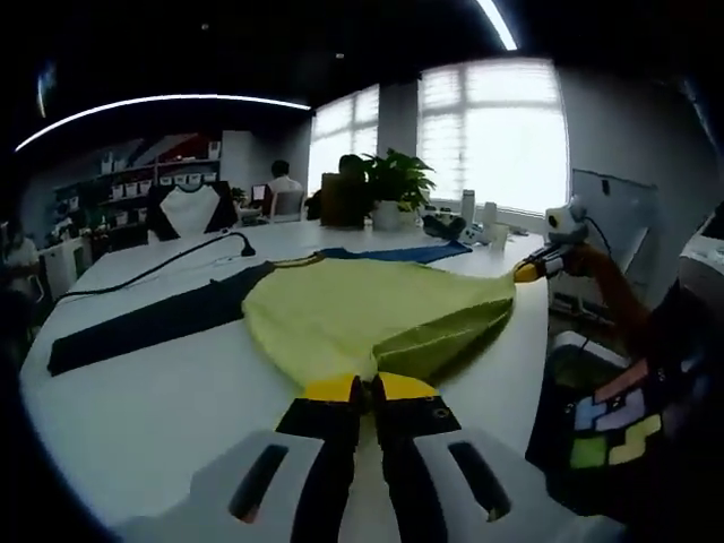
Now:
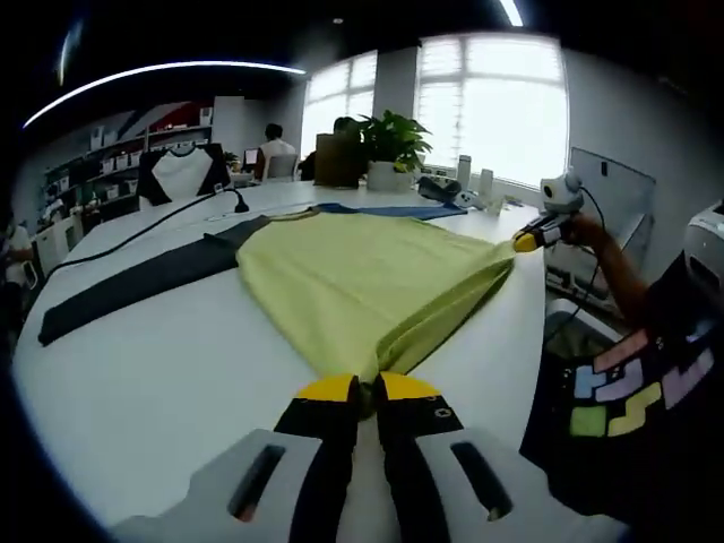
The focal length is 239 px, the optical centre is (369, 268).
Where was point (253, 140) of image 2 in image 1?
[261, 175]
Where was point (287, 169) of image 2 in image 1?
[295, 205]
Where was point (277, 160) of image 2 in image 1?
[285, 196]
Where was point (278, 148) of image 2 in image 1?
[286, 185]
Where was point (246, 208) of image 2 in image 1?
[252, 252]
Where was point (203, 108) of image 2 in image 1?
[211, 141]
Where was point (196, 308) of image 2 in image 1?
[203, 358]
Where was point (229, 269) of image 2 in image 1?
[235, 320]
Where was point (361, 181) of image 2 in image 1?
[367, 220]
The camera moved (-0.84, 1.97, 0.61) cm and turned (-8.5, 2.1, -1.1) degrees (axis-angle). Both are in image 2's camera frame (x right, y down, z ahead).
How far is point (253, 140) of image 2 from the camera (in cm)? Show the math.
Match in image 1: (261, 175)
Lens distortion: too large to triangulate
Estimated depth ≈ 424.8 cm
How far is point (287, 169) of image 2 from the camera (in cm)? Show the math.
Match in image 1: (295, 205)
Lens distortion: too large to triangulate
Estimated depth ≈ 248.7 cm
